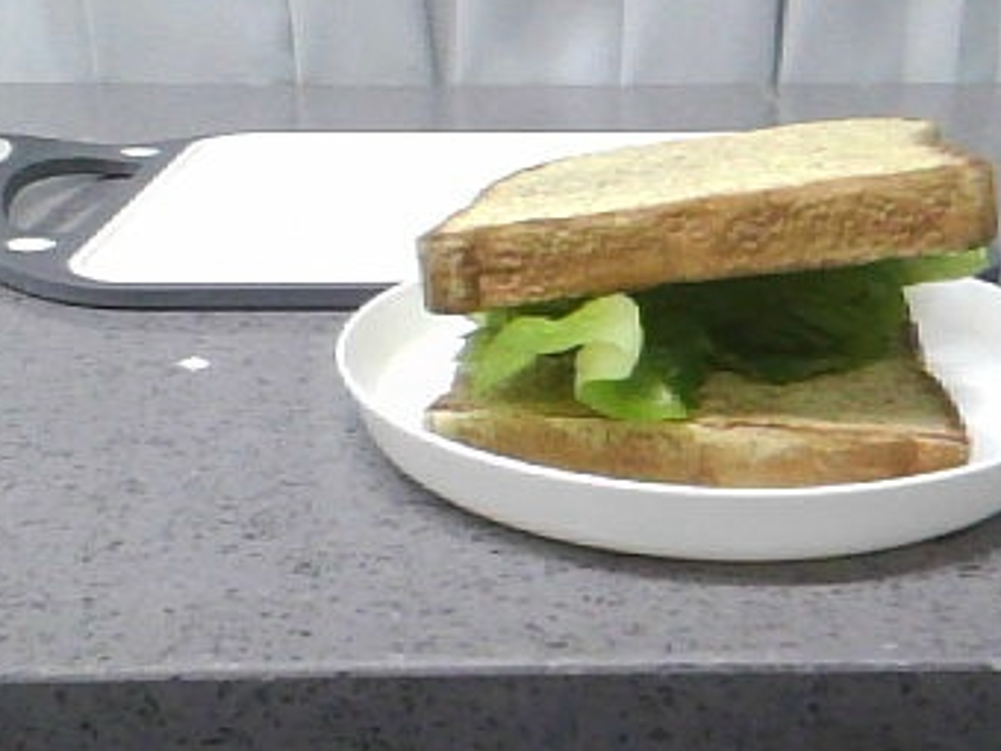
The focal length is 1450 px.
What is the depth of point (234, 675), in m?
0.261
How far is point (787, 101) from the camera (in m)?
0.849
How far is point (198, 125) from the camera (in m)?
0.851
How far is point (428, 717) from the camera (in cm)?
26.5
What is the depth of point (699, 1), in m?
0.827
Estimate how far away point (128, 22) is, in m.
0.827
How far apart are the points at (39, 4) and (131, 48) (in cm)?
5.7
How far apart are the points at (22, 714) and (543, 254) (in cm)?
13.3
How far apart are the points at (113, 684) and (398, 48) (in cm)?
64.5
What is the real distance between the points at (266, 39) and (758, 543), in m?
0.646
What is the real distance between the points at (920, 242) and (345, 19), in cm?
61.6
